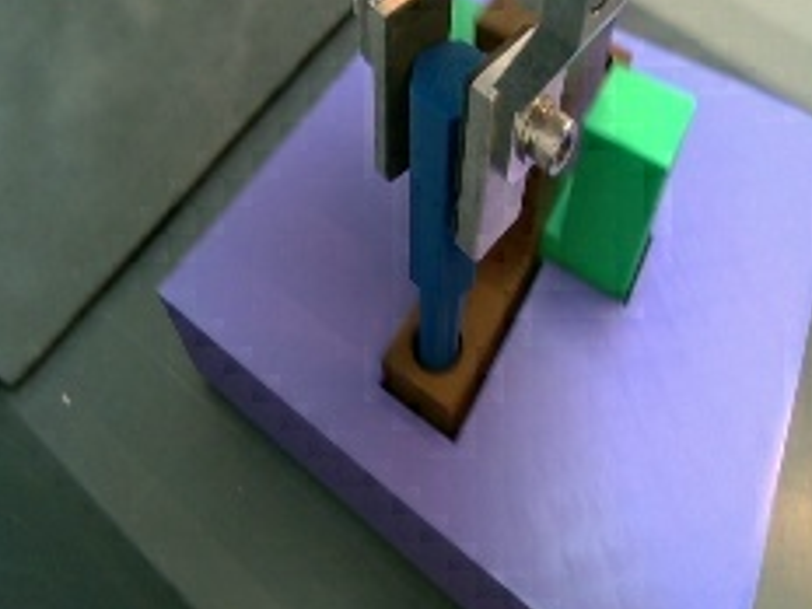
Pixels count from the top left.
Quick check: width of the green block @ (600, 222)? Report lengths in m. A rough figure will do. 0.03 metres
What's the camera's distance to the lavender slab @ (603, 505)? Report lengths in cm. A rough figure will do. 18 centimetres
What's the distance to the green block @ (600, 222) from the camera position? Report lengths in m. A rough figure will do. 0.20 metres
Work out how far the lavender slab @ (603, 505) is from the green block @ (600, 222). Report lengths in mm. 76 millimetres
